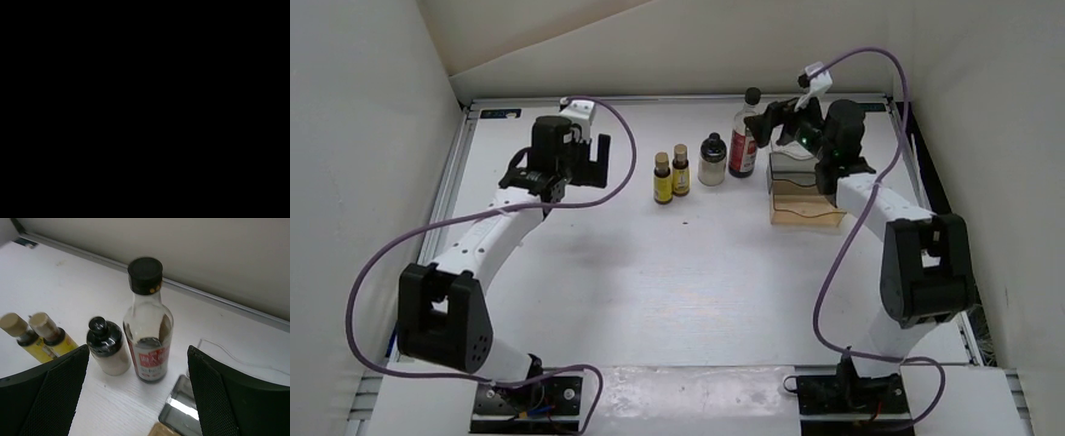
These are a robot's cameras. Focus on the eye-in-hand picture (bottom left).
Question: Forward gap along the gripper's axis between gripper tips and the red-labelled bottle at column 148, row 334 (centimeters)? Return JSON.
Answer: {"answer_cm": 5}

